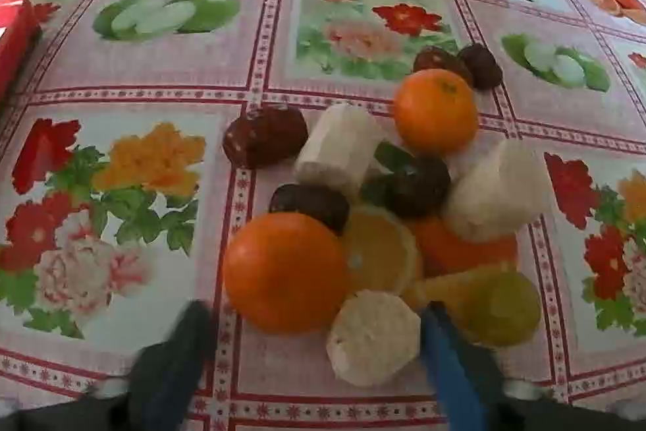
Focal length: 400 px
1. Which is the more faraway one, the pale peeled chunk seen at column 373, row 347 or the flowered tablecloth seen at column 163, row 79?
The flowered tablecloth
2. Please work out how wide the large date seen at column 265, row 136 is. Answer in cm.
2.1 centimeters
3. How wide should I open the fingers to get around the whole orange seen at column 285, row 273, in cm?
3.5 centimeters
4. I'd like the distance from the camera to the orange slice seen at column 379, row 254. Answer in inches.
5.5 inches
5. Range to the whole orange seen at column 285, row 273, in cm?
10.3 centimeters
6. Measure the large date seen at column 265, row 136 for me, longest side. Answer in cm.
3.1 centimeters
